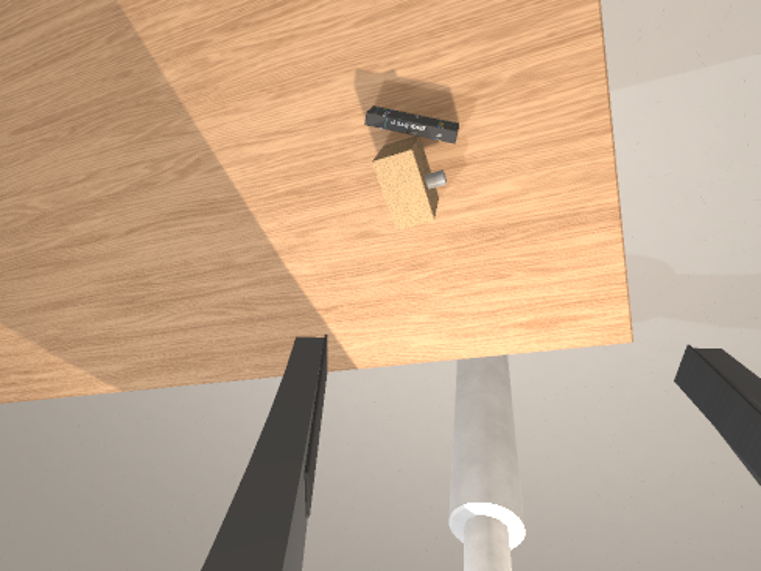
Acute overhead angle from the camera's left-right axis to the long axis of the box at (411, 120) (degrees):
10
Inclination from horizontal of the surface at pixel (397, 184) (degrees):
0
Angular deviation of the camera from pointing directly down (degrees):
32
